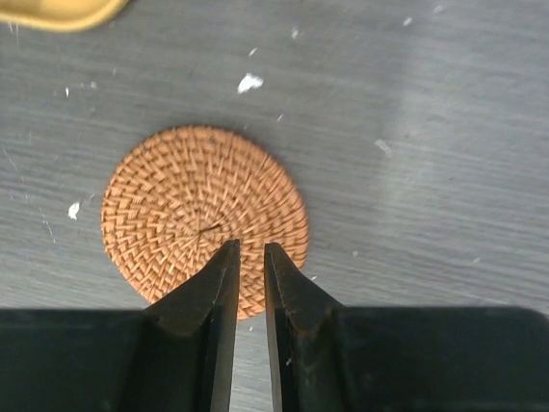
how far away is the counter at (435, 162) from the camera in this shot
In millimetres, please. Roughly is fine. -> 168 mm.
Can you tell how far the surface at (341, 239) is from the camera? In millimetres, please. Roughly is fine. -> 181 mm.
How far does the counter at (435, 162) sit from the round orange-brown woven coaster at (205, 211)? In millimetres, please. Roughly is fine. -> 105 mm.
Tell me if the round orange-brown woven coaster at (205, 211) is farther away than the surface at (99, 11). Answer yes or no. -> Yes.
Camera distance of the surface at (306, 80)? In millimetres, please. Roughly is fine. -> 160 mm.
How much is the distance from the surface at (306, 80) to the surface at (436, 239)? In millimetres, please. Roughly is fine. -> 94 mm.
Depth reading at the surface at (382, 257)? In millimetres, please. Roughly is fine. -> 183 mm.
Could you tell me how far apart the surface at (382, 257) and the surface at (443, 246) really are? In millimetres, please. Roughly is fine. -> 28 mm.
